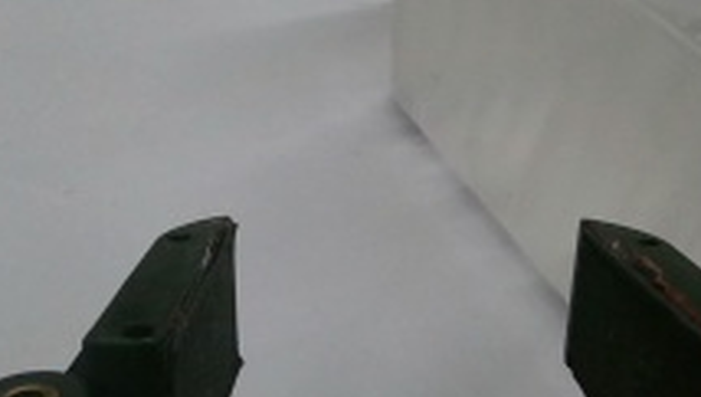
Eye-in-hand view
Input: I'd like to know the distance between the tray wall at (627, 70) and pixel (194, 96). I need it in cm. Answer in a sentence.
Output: It's about 15.4 centimetres.
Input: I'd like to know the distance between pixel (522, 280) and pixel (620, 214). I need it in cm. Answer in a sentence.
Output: It's about 4.7 centimetres.
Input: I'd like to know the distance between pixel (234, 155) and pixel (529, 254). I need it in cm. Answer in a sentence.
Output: It's about 10.0 centimetres.
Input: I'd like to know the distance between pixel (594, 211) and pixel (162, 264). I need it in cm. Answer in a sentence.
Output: It's about 12.3 centimetres.
